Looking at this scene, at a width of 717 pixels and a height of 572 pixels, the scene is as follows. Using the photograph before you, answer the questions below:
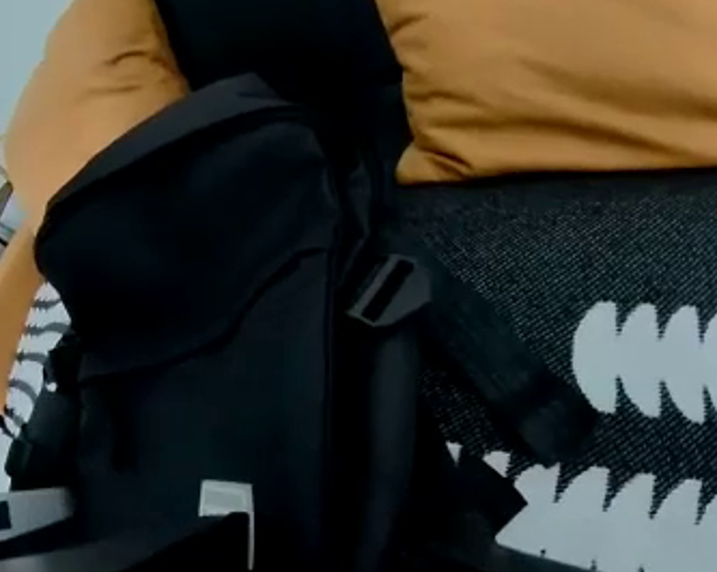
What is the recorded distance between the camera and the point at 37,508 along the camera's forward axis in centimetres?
10.4

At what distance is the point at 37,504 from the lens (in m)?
0.106

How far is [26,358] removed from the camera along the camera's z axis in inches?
17.40

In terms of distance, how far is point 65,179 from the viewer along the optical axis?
373 mm
